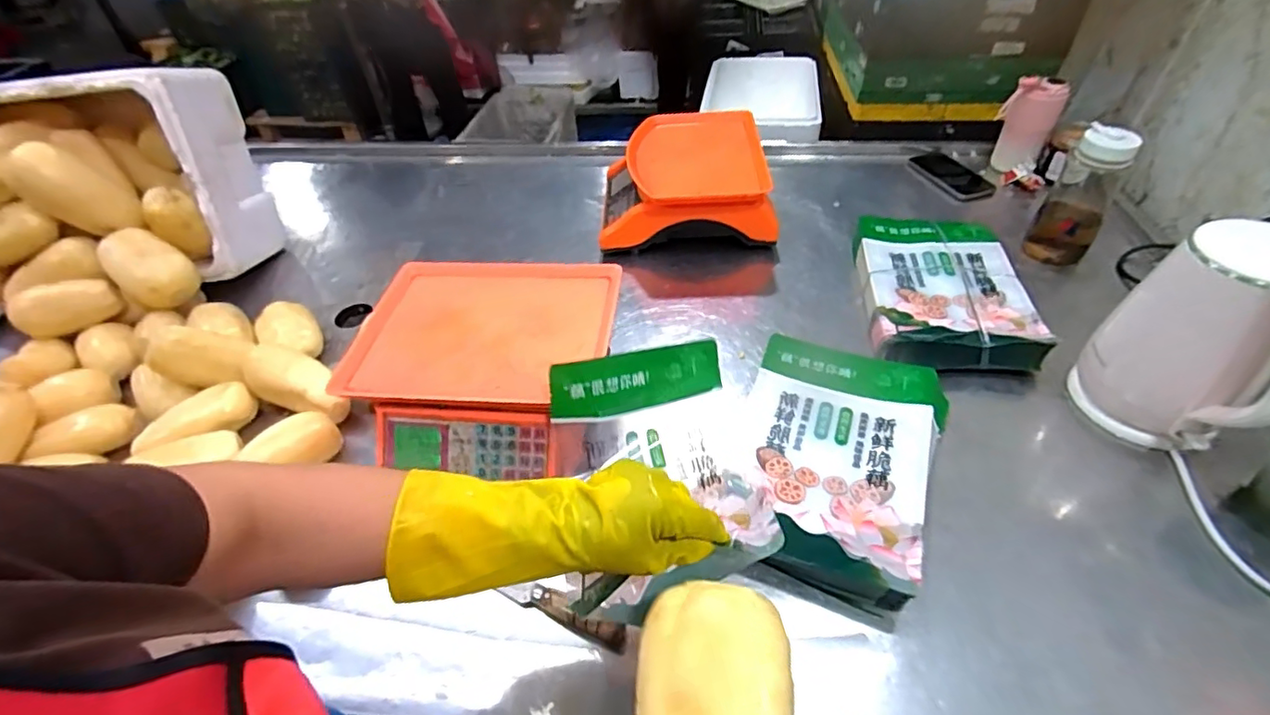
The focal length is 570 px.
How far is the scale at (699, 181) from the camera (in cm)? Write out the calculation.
Edge pixels: (606, 181), (773, 181)
Actual size ≈ 29.2 cm
Size in the image = 773 − 606 = 167 px
Distance = focal length × actual size / size in the image = 570 × 29.2 / 167 = 99.7 cm
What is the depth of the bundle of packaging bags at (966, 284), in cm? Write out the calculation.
Edge pixels: (870, 337), (1056, 339)
Actual size ≈ 27.2 cm
Size in the image = √((1056 − 870)² + (339 − 337)²) = 186 px
Distance = focal length × actual size / size in the image = 570 × 27.2 / 186 = 83.4 cm
